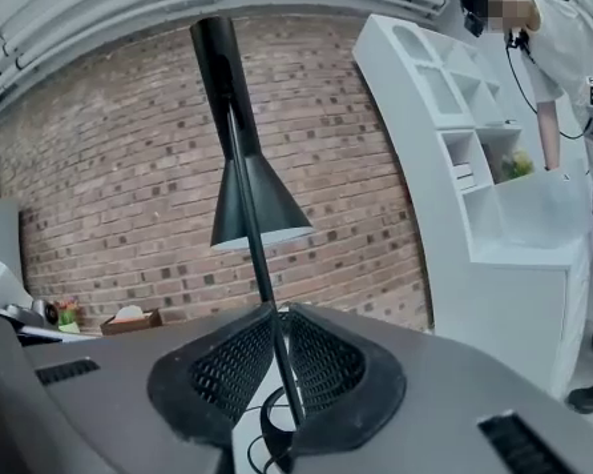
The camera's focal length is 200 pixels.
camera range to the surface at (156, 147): 0.718 meters
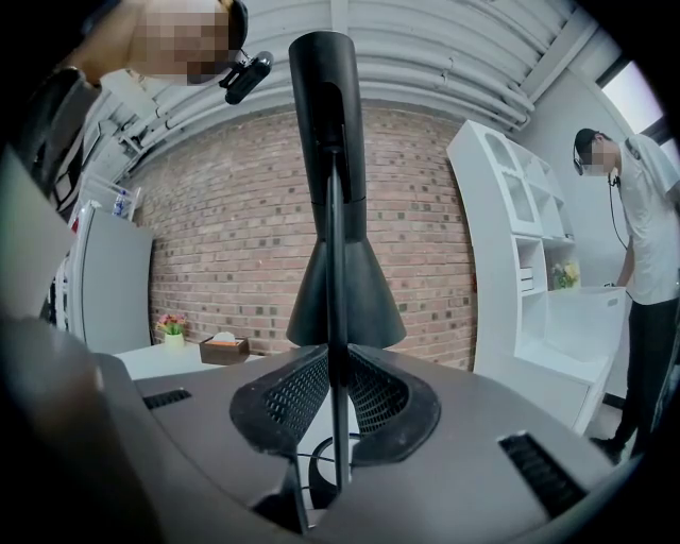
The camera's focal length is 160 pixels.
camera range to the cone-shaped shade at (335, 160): 0.118 meters
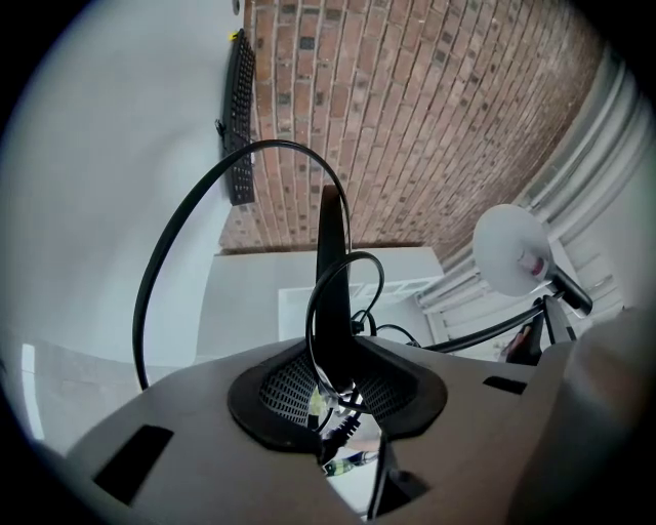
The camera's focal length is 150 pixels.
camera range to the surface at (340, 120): 0.414 meters
